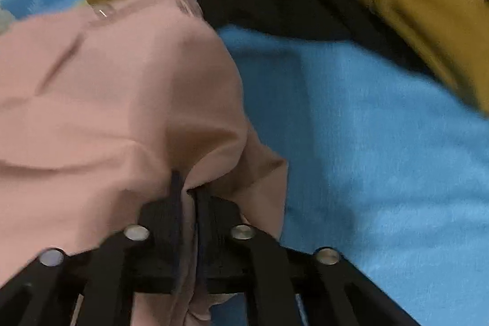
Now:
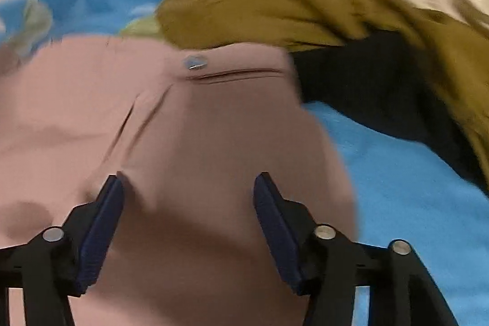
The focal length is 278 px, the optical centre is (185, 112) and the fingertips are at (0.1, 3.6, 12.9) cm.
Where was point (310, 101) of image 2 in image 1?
[222, 26]
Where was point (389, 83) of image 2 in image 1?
out of view
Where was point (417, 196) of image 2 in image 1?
[355, 99]
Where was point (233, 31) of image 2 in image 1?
out of view
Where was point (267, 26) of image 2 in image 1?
out of view
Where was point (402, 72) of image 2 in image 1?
out of view
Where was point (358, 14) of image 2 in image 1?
out of view
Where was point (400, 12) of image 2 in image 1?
out of view
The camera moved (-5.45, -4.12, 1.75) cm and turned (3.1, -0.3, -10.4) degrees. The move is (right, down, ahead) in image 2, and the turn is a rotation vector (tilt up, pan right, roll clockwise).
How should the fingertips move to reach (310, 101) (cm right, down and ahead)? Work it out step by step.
In image 1: (222, 26)
Lens distortion: too large to triangulate
Depth by eye: about 19.4 cm
Right of the camera: about 9.4 cm
Down from the camera: about -0.8 cm
Offset = (right, down, depth) - fingertips = (9.4, -0.8, 19.4) - (0.1, 3.6, 12.9) = (9.3, -4.4, 6.5) cm
Would the fingertips close on that exact spot? no
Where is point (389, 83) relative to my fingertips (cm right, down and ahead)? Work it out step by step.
In image 1: out of view, so can't triangulate
Depth by eye: about 14.1 cm
Right of the camera: about 12.9 cm
Down from the camera: about -1.9 cm
Offset = (right, down, depth) - fingertips = (12.9, -1.9, 14.1) - (0.1, 3.6, 12.9) = (12.8, -5.5, 1.2) cm
Would the fingertips close on that exact spot? no
